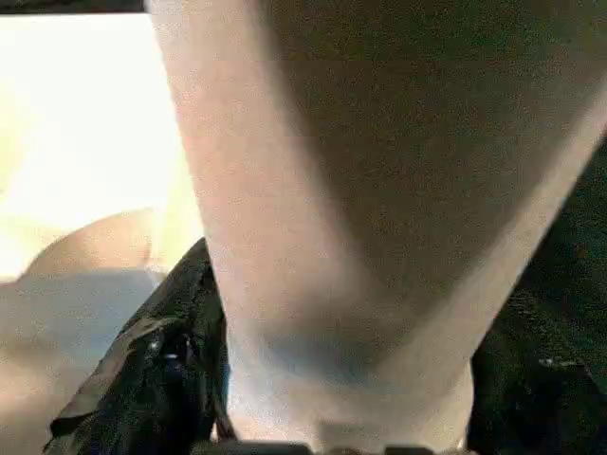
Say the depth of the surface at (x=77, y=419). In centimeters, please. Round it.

5

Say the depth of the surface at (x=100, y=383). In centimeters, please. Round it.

6

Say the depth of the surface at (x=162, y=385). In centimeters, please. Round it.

6

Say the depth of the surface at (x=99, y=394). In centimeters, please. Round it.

6

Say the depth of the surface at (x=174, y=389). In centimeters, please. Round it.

7

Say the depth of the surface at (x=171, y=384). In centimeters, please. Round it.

7

